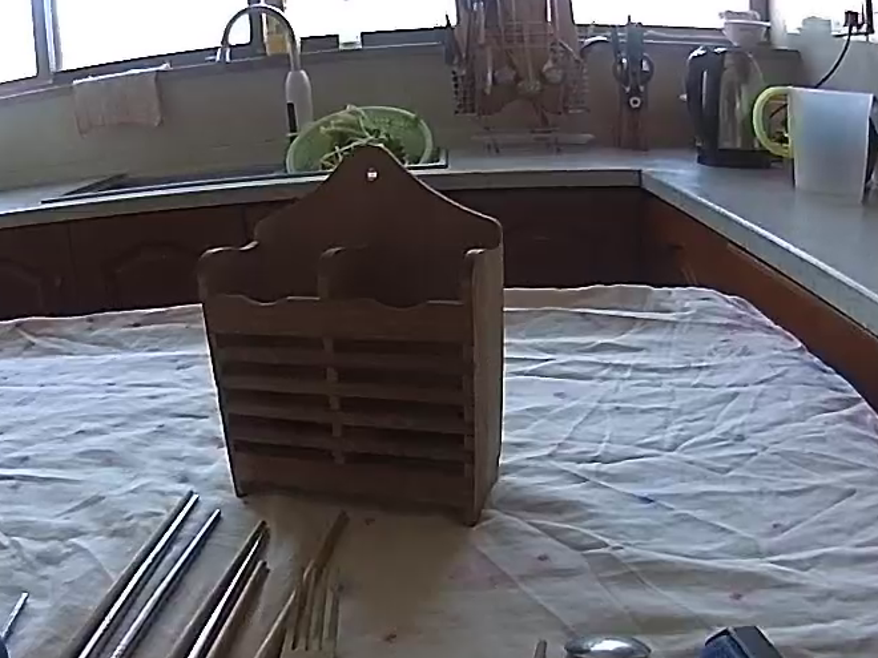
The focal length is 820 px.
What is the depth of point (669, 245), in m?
1.194
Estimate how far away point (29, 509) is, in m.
0.460
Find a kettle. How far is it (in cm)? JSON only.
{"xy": [720, 92], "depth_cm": 132.8}
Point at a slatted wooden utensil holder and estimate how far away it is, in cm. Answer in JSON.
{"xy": [358, 321], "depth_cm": 40.1}
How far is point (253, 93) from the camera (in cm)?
189.3
